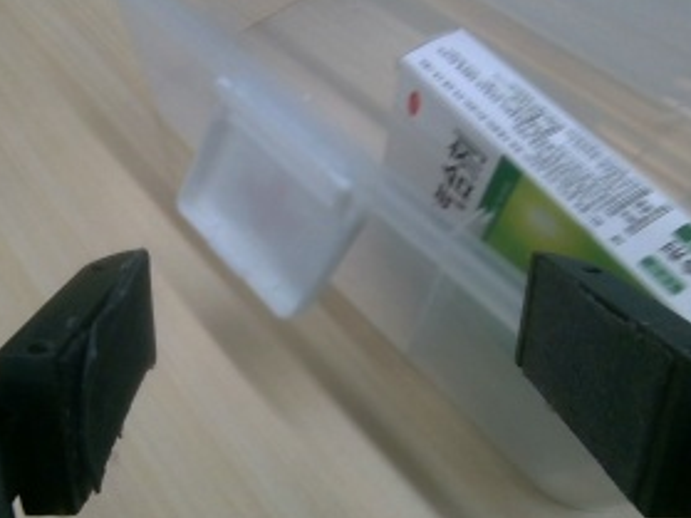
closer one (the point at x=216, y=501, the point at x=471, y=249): the point at x=471, y=249
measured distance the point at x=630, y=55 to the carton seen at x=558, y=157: 21.4 cm
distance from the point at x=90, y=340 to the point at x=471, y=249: 10.6 cm
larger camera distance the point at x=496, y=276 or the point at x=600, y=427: the point at x=496, y=276
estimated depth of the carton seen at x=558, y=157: 16.4 cm
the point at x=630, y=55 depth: 32.9 cm
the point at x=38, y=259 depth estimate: 24.9 cm
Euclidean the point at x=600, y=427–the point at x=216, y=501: 16.2 cm
